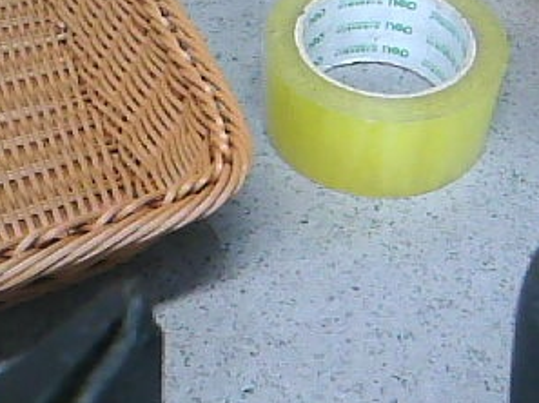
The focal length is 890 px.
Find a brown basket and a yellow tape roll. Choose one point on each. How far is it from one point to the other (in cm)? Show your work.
Brown basket: pixel (9, 109), depth ~ 39.8 cm
Yellow tape roll: pixel (363, 142), depth ~ 37.2 cm
Difference in the image plane ~ 15.8 cm
Depth difference = 39.8 - 37.2 = 2.6 cm
Distance = sqrt(difference in the image plane**2 + depth difference**2) = sqrt(15.8**2 + 2.6**2) = 16.0 cm
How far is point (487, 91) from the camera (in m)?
0.38
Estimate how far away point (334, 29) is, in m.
0.44
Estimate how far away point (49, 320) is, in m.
0.34
